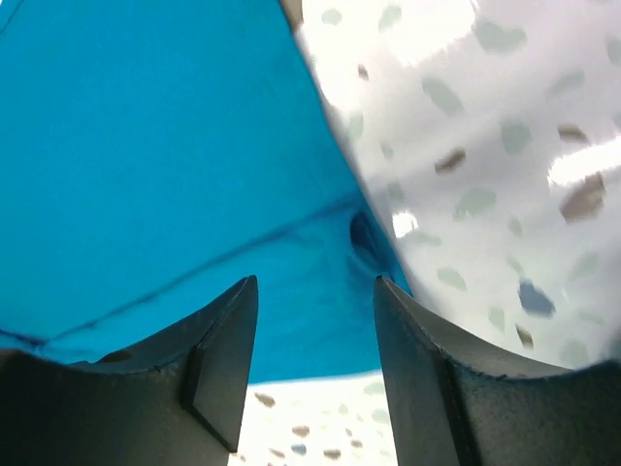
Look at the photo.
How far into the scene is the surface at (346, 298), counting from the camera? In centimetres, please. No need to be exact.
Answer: around 23 cm
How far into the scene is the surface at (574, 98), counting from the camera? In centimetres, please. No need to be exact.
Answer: around 14 cm
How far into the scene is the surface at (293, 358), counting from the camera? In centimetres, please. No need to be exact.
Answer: around 27 cm
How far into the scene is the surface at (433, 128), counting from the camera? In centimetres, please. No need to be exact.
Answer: around 17 cm
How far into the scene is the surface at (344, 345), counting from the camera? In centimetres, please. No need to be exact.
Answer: around 25 cm
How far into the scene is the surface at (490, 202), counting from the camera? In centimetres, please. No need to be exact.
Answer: around 17 cm
